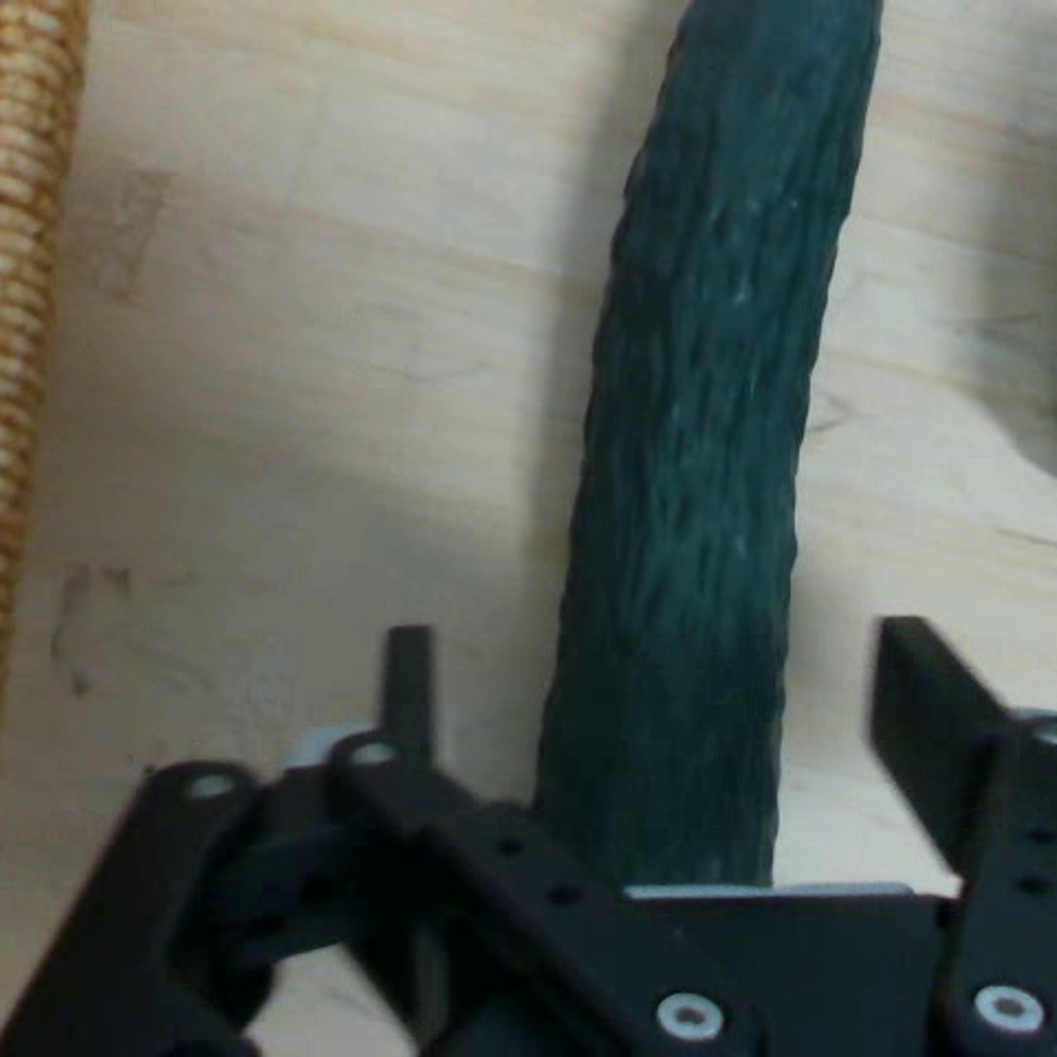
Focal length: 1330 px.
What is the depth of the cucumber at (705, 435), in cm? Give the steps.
Real size: about 3.4 cm
Opposite edges: (586, 420), (800, 448)
Size in pixels = sqrt((800 - 586)^2 + (448 - 420)^2) = 216 px
Depth = focal length * real size / size in pixels = 1330 * 3.4 / 216 = 20.9 cm
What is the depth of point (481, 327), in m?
0.235
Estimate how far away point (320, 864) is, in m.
0.136
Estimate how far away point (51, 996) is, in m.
0.103
